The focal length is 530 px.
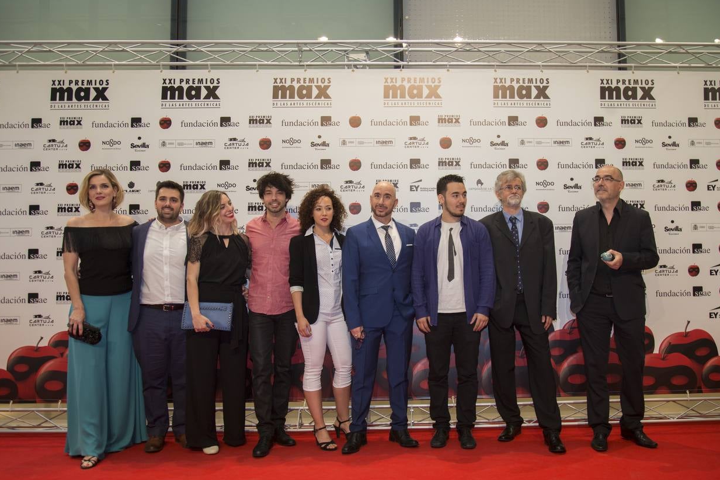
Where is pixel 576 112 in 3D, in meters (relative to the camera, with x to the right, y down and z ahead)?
(1.94, -1.14, 4.67)

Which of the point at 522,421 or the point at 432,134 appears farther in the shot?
the point at 432,134

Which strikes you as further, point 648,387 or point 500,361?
point 648,387

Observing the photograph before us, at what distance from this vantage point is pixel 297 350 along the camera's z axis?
179 inches

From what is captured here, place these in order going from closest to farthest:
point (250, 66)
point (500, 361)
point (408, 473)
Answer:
point (408, 473) → point (500, 361) → point (250, 66)

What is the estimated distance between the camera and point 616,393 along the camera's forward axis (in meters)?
4.58

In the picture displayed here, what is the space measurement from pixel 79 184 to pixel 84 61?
1095 mm

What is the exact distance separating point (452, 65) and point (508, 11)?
2.06 m

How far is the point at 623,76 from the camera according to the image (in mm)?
4700

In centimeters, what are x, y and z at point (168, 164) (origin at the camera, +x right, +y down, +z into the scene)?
(-170, -67, 470)

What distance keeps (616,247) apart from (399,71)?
2.39 m

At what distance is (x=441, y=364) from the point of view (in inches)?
149

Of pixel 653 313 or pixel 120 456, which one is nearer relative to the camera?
pixel 120 456

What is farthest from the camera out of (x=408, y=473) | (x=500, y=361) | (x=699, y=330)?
(x=699, y=330)

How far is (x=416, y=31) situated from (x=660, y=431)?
186 inches

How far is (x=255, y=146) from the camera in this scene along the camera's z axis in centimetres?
469

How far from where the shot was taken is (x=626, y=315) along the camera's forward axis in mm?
3765

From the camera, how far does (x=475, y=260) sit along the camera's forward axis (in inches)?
149

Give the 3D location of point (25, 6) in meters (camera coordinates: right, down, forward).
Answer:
(-3.87, -2.71, 6.18)

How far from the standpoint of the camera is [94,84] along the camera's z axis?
15.7 feet

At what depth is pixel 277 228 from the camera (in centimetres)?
390

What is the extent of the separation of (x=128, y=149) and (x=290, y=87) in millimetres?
1536

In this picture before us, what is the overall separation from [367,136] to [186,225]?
1.73 meters
